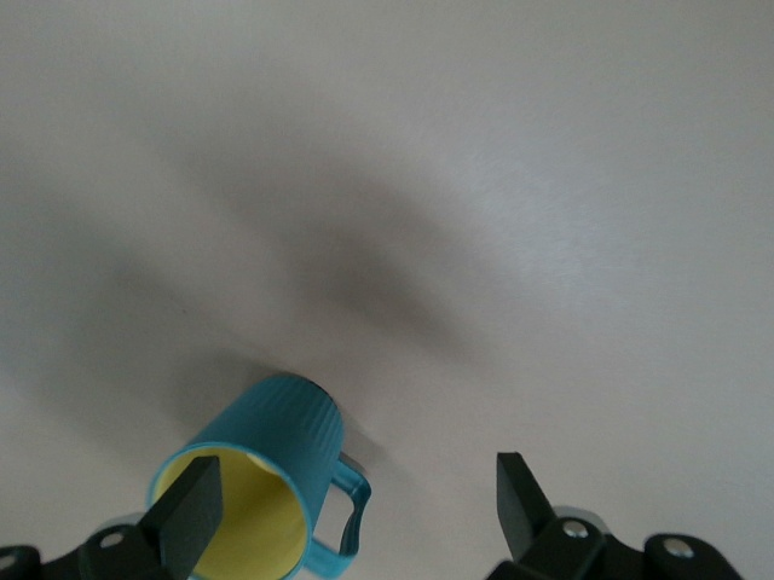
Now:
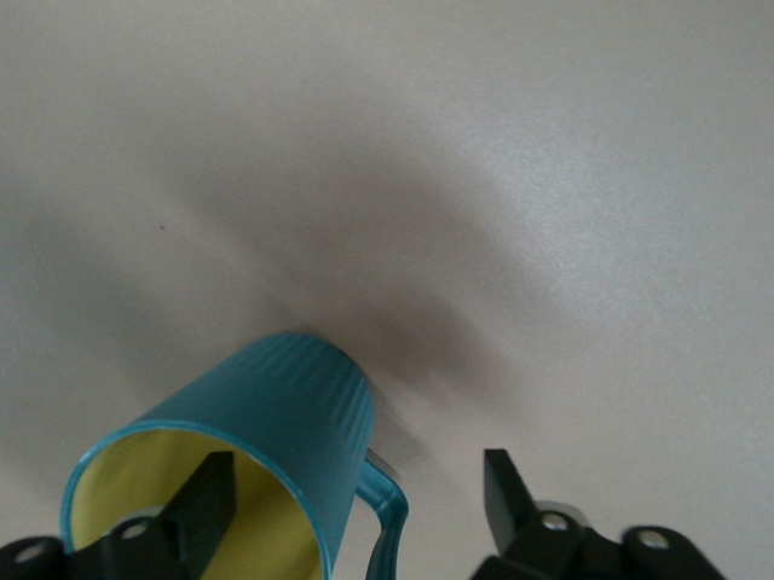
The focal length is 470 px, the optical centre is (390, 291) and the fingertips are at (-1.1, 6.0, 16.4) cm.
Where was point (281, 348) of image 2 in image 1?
[276, 389]
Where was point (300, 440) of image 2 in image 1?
[290, 449]
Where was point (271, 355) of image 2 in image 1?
[270, 395]
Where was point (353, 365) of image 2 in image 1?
[326, 395]
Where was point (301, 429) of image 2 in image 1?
[291, 442]
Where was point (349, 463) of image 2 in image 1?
[322, 463]
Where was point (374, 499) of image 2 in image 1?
[347, 487]
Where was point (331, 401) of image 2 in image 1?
[312, 423]
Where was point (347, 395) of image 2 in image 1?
[321, 417]
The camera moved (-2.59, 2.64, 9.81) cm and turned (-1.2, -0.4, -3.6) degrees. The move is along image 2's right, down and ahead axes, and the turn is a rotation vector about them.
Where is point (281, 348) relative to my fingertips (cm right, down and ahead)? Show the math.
In image 1: (276, 389)
Lens distortion: small
With the camera's turn undone = (276, 389) rotated by (1.2, 0.4, 3.6) degrees = (274, 371)
Disparity in y = 371 − 348 = 23 px
Pixels from centre = 371 − 291 = 80 px
Depth = (focal length × move down − pixels from centre × move ahead) / disparity = (470 × 2.64 − 80 × 9.81) / 23 = (1240.8 − 784.8) / 23 = 456 / 23 = 19.8 cm
Right of the camera = (x − centre x) × depth / focal length = (281 − 390) × 19.8 / 470 = -4.6 cm
Down from the camera = (y − centre y) × depth / focal length = (348 − 291) × 19.8 / 470 = 2.4 cm
Offset = (right, down, depth) − fingertips = (-4.6, 2.4, 19.8) − (-1.1, 6.0, 16.4) = (-3.5, -3.6, 3.4) cm
Between the fingers? no
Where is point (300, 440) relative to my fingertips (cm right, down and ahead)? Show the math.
In image 1: (290, 449)
Lens distortion: small, but the parallax is too slight for a reliable depth
Estimated depth ≈ 14.4 cm
Right of the camera = (x − centre x) × depth / focal length = (300 − 390) × 14.4 / 470 = -2.8 cm
Down from the camera = (y − centre y) × depth / focal length = (440 − 291) × 14.4 / 470 = 4.6 cm
Offset = (right, down, depth) − fingertips = (-2.8, 4.6, 14.4) − (-1.1, 6.0, 16.4) = (-1.7, -1.4, -2.0) cm
Between the fingers? maybe
